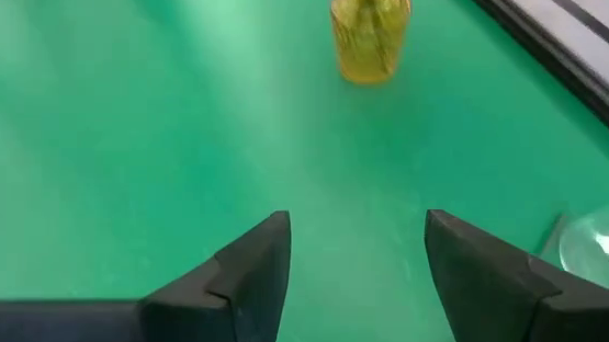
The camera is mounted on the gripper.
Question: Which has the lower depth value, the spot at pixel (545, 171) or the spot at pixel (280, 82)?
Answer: Pretty sure it's the spot at pixel (545, 171).

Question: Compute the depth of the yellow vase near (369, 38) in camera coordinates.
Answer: I'd estimate 31.3 cm.

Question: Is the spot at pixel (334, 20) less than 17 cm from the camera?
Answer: nope

